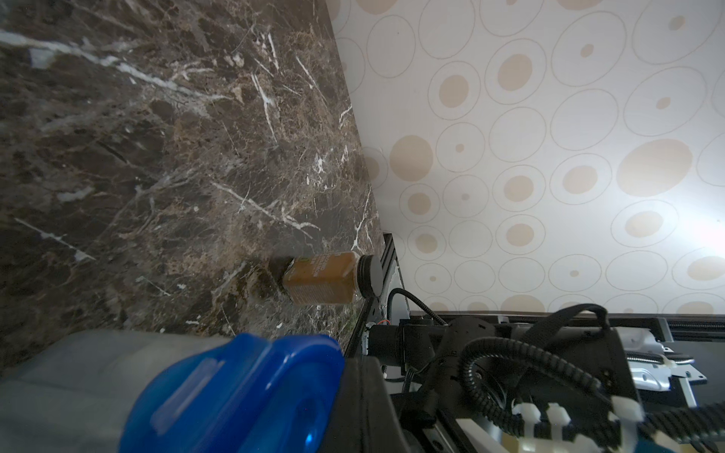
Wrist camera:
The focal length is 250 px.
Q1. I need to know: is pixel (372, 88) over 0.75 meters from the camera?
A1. No

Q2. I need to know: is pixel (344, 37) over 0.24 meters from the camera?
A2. Yes

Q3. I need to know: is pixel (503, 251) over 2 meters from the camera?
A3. No

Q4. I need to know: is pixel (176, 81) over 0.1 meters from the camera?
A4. Yes

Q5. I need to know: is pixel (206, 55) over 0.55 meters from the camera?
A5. No

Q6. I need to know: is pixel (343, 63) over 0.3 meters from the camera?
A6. Yes

